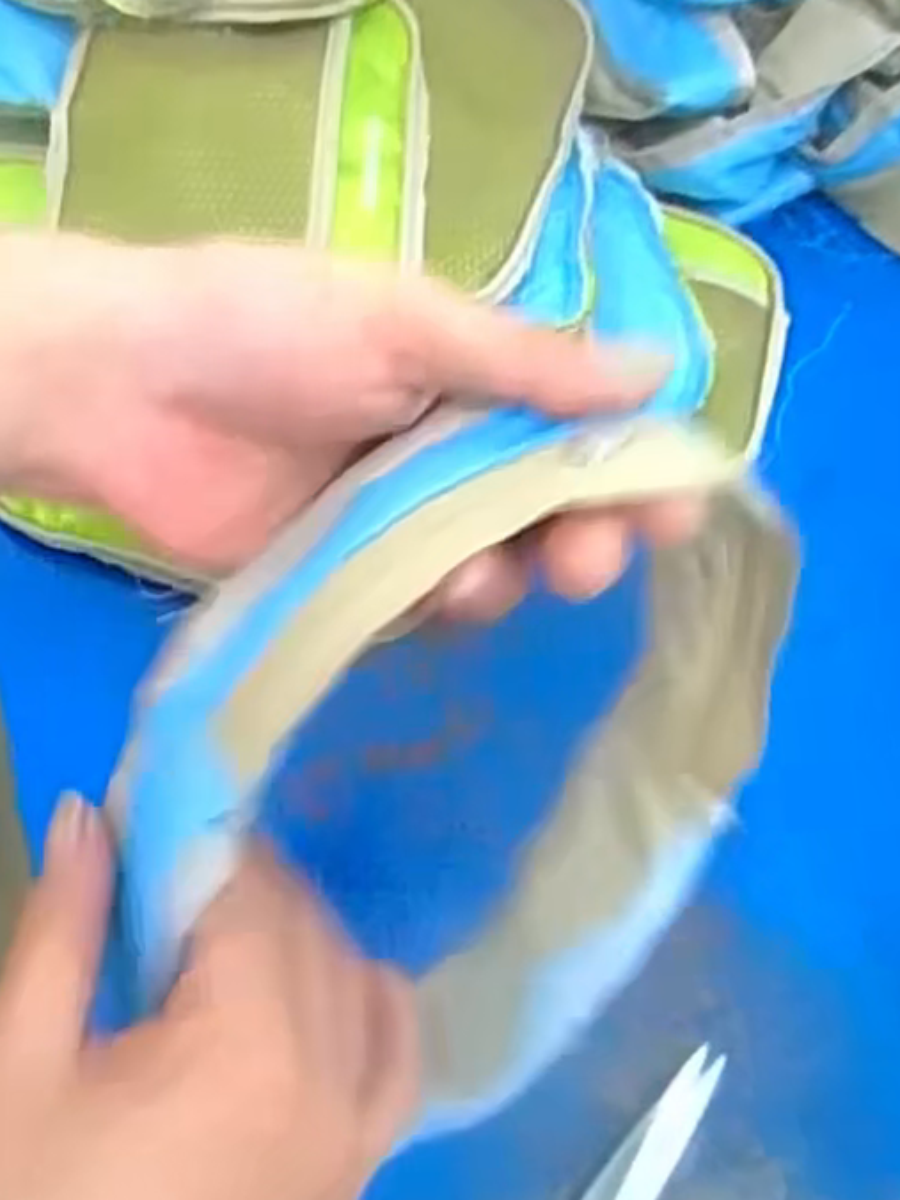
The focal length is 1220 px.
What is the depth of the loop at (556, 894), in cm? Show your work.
Opposite edges: (751, 472), (402, 1146)
Real span ≈ 19.2 cm
Span in the image = √((751 - 402)² + (1146 - 472)²) = 759 px
Depth = focal length · real span / span in the image = 1220 · 19.2 / 759 = 30.9 cm
